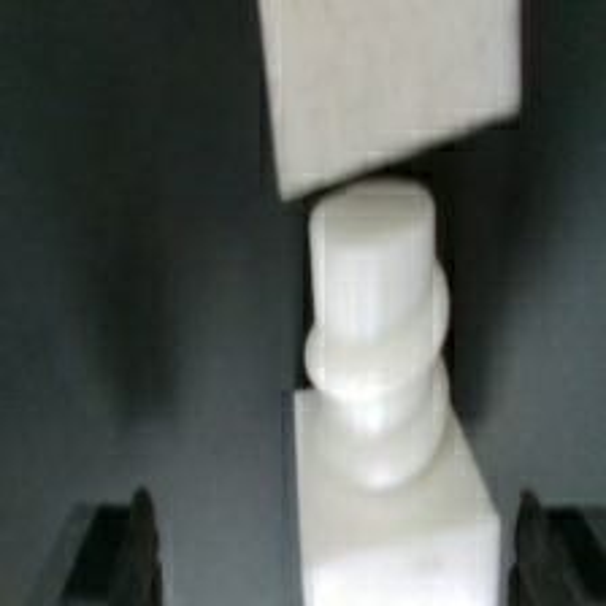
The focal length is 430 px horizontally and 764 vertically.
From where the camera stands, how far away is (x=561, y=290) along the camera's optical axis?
94mm

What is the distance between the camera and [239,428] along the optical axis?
0.306 ft

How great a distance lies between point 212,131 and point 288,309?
25 mm

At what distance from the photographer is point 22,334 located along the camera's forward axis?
86 millimetres

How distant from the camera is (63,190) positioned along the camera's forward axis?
0.08 m

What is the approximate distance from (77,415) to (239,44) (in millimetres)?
55

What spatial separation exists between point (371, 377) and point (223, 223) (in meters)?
0.04

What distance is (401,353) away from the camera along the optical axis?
2.51 inches

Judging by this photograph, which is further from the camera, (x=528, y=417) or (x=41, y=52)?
(x=528, y=417)

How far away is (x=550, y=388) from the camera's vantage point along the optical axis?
0.322ft

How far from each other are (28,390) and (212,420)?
0.04m

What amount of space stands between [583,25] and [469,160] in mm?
26

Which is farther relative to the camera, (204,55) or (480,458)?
(480,458)

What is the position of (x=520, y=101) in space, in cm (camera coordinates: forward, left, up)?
(8.5, -4.2, 2.2)

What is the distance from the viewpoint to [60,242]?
8.3 cm

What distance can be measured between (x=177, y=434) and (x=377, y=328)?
1.97 inches

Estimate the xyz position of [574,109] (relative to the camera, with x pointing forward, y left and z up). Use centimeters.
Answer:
(8.6, -5.4, 2.1)

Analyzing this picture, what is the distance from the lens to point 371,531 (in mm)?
65

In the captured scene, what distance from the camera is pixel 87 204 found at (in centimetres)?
8.2

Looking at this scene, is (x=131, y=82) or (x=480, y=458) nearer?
(x=131, y=82)

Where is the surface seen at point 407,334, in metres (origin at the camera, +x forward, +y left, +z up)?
(0.064, -0.015, -0.003)
